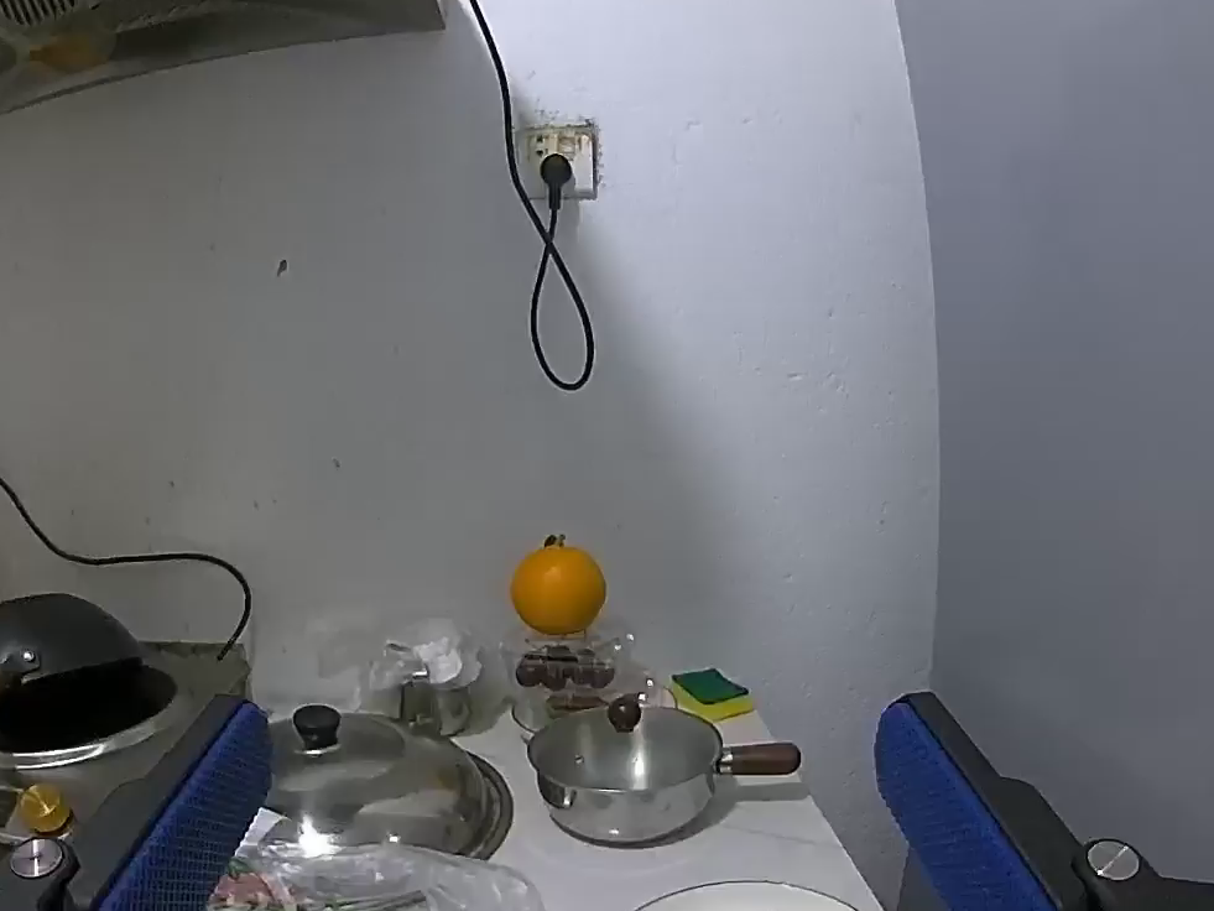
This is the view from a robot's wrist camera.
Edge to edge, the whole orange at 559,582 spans 9.3 centimetres.
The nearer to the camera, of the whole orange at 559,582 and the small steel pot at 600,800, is the small steel pot.
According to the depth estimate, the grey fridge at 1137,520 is 40.8 centimetres from the camera.
